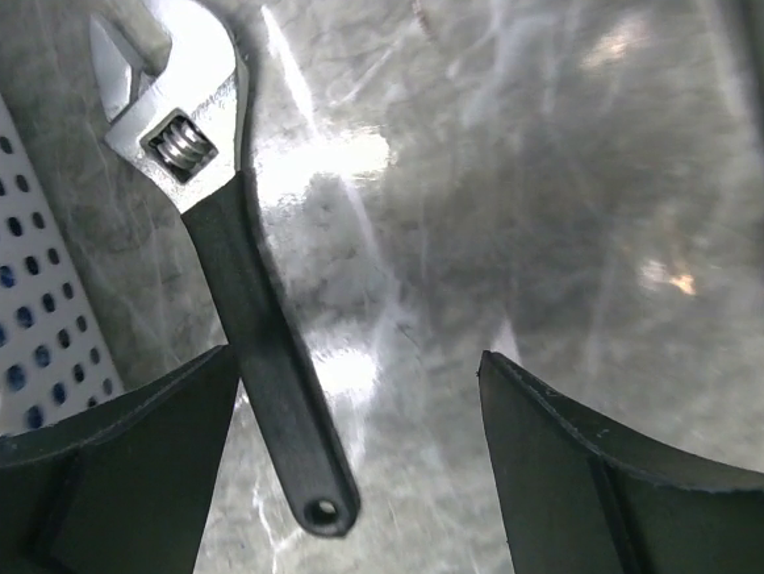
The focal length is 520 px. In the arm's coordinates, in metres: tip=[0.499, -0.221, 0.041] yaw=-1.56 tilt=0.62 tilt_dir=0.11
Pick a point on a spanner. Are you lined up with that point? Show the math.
Spanner: at (176, 121)
Going straight down, the gripper lands at: (366, 333)
Error right in the image: about -0.054 m
Error up in the image: about 0.067 m
Image right, in the arm's axes = (cos(yaw), sin(yaw)) = (cos(-1.56), sin(-1.56)) = (0.011, -1.000)
Image up, in the arm's axes = (-sin(yaw), cos(yaw)) = (1.000, 0.011)
Move = error right * image right + error up * image up = -0.054 * (0.011, -1.000) + 0.067 * (1.000, 0.011) = (0.066, 0.055) m
Target = tip + move = (0.499, -0.221) + (0.066, 0.055) = (0.565, -0.166) m
Distance to move = sqrt(0.066^2 + 0.055^2) = 0.086 m
Lined up (within 0.02 m)? 0.086 >= 0.02, so no
